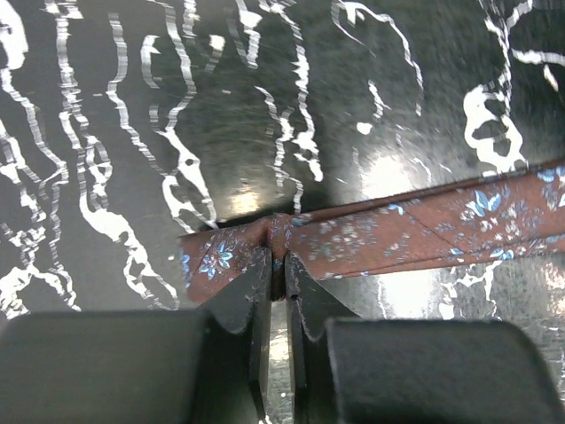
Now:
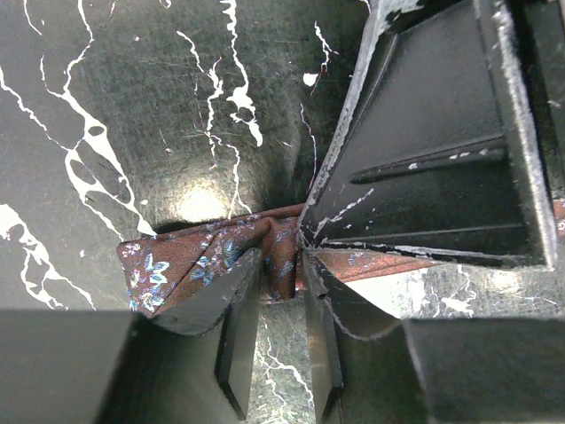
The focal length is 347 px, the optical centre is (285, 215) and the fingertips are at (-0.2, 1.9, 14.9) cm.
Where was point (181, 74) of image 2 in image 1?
[258, 121]
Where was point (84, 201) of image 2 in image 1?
[176, 217]
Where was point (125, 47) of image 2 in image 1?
[217, 98]
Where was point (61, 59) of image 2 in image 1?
[167, 107]
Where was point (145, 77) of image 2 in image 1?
[230, 122]
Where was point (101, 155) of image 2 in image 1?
[191, 182]
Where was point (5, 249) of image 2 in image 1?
[113, 249]
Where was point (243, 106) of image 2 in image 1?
[308, 148]
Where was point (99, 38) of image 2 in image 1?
[199, 91]
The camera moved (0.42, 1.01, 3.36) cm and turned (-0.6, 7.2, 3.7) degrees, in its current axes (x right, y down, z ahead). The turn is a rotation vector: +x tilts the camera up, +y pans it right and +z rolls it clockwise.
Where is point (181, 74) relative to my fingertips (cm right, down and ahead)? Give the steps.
Match in image 1: (258, 121)
Lens distortion: small
Corrected for the turn = (258, 121) rotated by (0.6, -7.2, -3.7) degrees = (207, 119)
Parallax in y = 119 - 74 = 45 px
Pixels from centre = 119 - 215 = -96 px
Depth = (focal length · move down - pixels from centre · move ahead) / parallax = (347 · 1.01 - (-96) · 3.36) / 45 = (350.47 - (-322.56)) / 45 = 673.03 / 45 = 15.0 cm
Right of the camera = (x - centre x) · depth / focal length = (181 - 285) · 15.0 / 347 = -4.5 cm
Down from the camera = (y - centre y) · depth / focal length = (74 - 215) · 15.0 / 347 = -6.1 cm
Offset = (right, down, depth) - fingertips = (-4.5, -6.1, 15.0) - (-0.2, 1.9, 14.9) = (-4.3, -8.0, 0.1) cm
Is that point where the fingertips would close? no
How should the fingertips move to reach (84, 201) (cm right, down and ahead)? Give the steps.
Match in image 1: (176, 217)
Lens distortion: small
Corrected for the turn = (176, 217) rotated by (0.6, -7.2, -3.7) degrees = (126, 222)
Parallax in x = 126 - 84 = 42 px
Pixels from centre = 126 - 285 = -159 px
Depth = (focal length · move right - pixels from centre · move ahead) / parallax = (347 · 0.42 - (-159) · 3.36) / 42 = (145.74 - (-534.24)) / 42 = 679.98 / 42 = 16.2 cm
Right of the camera = (x - centre x) · depth / focal length = (84 - 285) · 16.2 / 347 = -9.4 cm
Down from the camera = (y - centre y) · depth / focal length = (201 - 215) · 16.2 / 347 = -0.7 cm
Offset = (right, down, depth) - fingertips = (-9.4, -0.7, 16.2) - (-0.2, 1.9, 14.9) = (-9.2, -2.6, 1.3) cm
Is that point where the fingertips would close? no
